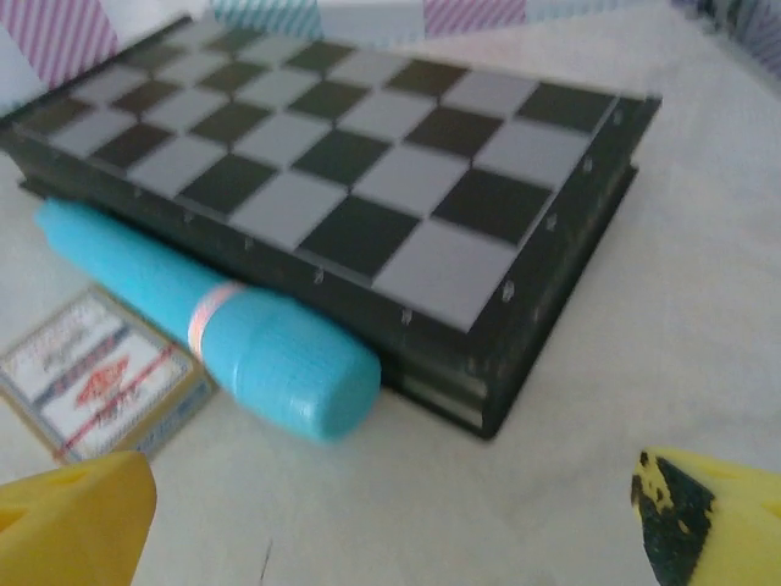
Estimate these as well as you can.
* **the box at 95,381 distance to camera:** 7.7 inches
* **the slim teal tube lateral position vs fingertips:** 1.3 inches to the left
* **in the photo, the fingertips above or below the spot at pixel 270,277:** below
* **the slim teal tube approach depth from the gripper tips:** 2.7 inches
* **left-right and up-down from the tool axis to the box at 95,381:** 4.7 inches to the left, 1.8 inches down
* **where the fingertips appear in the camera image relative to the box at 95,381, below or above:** below
